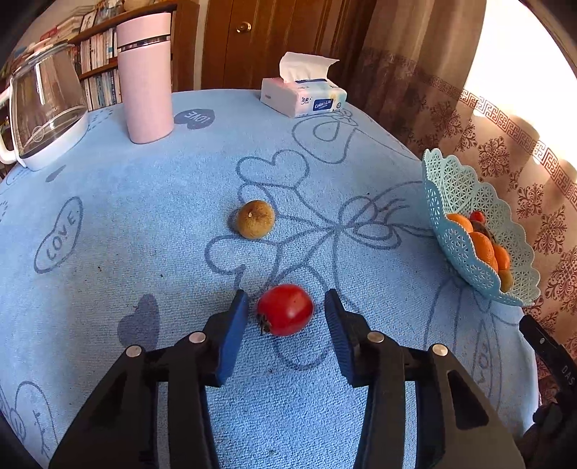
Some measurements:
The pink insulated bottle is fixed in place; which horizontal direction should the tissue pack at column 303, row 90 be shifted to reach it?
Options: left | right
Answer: left
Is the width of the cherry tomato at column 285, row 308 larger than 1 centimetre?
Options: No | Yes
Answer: Yes
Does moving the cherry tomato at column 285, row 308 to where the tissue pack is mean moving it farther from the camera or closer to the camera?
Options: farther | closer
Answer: farther
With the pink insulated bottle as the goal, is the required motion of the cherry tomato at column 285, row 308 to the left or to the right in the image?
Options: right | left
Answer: left
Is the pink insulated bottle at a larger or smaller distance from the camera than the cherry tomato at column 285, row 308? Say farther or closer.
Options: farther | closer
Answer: farther
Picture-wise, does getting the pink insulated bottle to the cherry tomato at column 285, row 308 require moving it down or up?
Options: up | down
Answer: down
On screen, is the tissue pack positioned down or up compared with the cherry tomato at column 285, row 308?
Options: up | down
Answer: up
